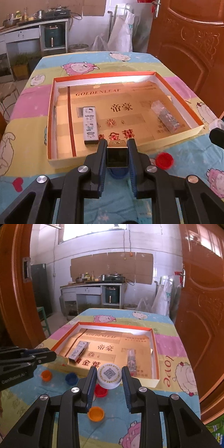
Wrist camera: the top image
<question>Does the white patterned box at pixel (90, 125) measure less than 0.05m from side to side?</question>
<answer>yes</answer>
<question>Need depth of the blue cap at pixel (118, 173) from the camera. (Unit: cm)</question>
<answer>18cm</answer>
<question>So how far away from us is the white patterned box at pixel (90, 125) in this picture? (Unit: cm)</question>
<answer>24cm</answer>
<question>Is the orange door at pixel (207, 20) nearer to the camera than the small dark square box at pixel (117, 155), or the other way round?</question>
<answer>the small dark square box</answer>
